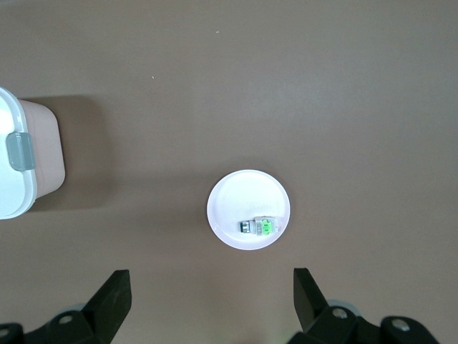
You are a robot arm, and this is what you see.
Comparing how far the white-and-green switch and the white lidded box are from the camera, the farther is the white-and-green switch.
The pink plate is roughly 19 centimetres across.
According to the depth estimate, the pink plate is 62 centimetres from the camera.
